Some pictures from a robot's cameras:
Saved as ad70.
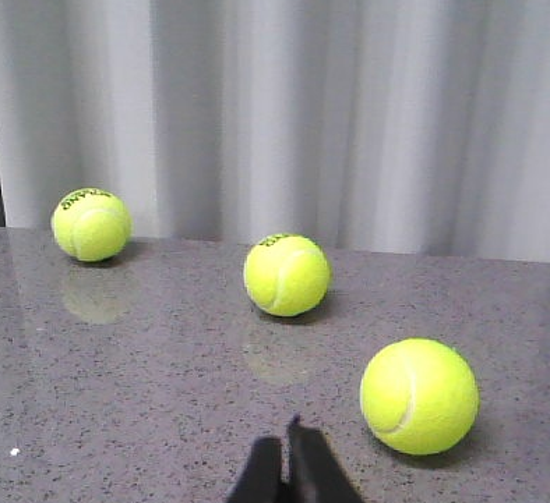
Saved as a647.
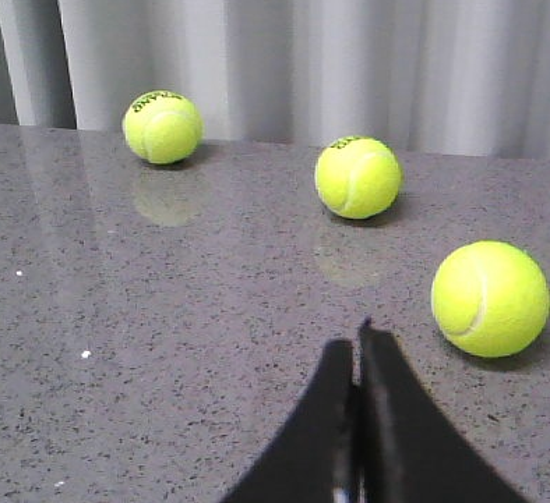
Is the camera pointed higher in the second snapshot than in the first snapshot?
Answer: no
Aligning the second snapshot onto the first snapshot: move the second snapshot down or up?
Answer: down
